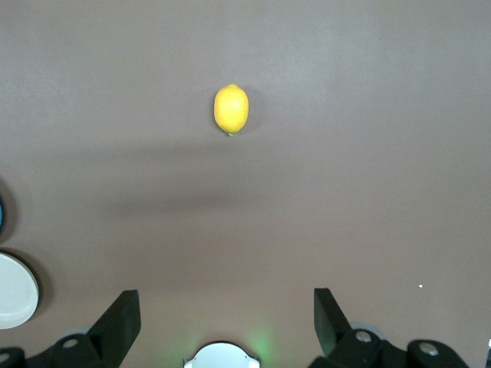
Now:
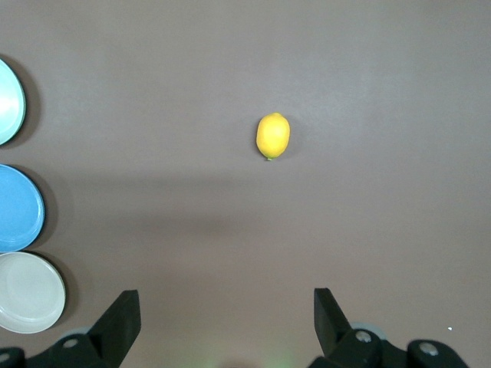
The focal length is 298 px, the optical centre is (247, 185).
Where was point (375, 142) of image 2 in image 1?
[340, 108]
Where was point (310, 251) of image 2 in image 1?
[281, 225]
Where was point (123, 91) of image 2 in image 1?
[65, 71]
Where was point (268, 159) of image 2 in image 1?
[229, 134]
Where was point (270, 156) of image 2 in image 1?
[230, 132]
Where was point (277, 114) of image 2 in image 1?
[233, 86]
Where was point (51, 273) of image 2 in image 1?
[20, 268]
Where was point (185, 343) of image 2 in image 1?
[166, 323]
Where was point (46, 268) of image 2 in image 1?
[13, 264]
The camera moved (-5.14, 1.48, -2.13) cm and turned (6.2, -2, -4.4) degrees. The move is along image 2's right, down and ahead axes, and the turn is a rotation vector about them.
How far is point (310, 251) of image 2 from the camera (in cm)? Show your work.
In image 1: (281, 225)
Lens distortion: small
With the camera's turn undone = (281, 225) rotated by (-6.2, 2, 4.4) degrees = (288, 262)
Shift in x = 288 - 310 = -22 px
Pixels from centre = 288 - 247 = 41 px
Depth = (focal length * move right - pixels from centre * move ahead) / shift = (298 * (-5.14) - 41 * (-2.13)) / (-22) = (-1531.72 - (-87.33)) / (-22) = -1444.39 / (-22) = 65.7 cm
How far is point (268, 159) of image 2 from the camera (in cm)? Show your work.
In image 1: (229, 134)
Lens distortion: small
With the camera's turn undone = (229, 134) rotated by (-6.2, 2, 4.4) degrees = (242, 166)
Shift in x = 242 - 268 = -26 px
Pixels from centre = 242 - 247 = -5 px
Depth = (focal length * move right - pixels from centre * move ahead) / shift = (298 * (-5.14) - (-5) * (-2.13)) / (-26) = (-1531.72 - 10.65) / (-26) = -1542.37 / (-26) = 59.3 cm
